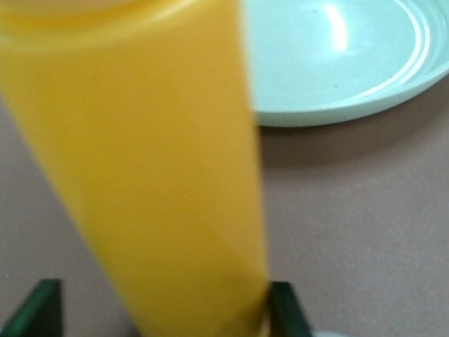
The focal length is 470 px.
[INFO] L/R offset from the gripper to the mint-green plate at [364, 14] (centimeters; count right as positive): 11
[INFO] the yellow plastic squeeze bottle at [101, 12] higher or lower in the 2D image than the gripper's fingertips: higher
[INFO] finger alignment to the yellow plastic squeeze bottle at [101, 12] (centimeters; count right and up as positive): -1, 9
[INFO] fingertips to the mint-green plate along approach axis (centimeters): 13
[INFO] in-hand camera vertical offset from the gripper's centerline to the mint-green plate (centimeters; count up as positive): 12
